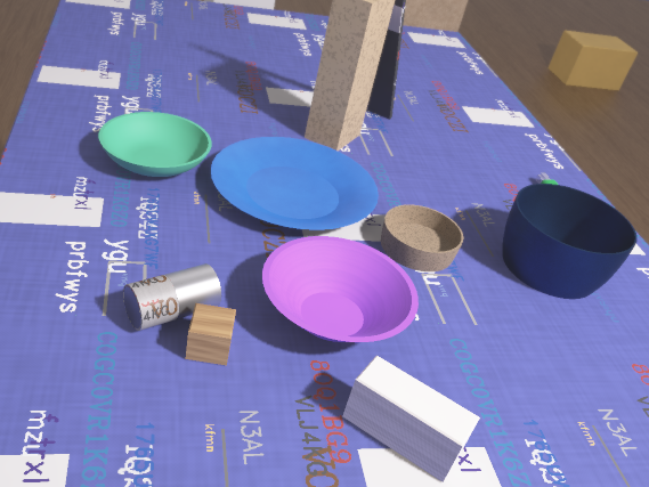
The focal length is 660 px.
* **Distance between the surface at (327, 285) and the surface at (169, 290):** 133 millimetres
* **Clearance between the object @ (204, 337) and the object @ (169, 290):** 6 millimetres
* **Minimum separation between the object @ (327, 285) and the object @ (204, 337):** 25 millimetres
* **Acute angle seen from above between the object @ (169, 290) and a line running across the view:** 36°
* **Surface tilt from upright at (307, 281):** 45°
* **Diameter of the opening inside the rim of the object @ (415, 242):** 67 millimetres
